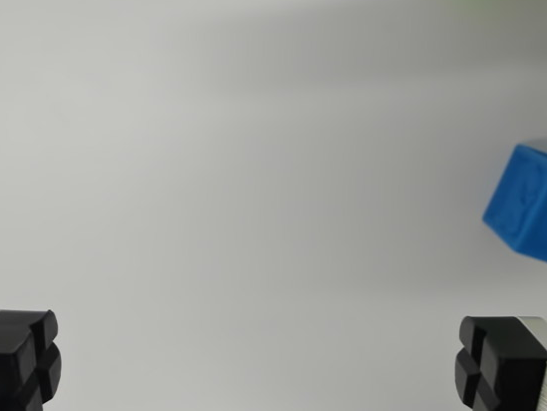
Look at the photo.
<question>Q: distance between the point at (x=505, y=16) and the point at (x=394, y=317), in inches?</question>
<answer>8.2 inches</answer>
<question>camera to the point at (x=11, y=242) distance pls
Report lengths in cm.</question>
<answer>35.1 centimetres</answer>
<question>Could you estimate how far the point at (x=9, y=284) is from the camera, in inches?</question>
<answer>14.2 inches</answer>
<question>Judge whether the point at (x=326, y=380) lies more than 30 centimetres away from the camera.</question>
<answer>yes</answer>
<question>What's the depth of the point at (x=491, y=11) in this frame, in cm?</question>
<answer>29.8 centimetres</answer>
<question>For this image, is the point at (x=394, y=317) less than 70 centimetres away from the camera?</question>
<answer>yes</answer>
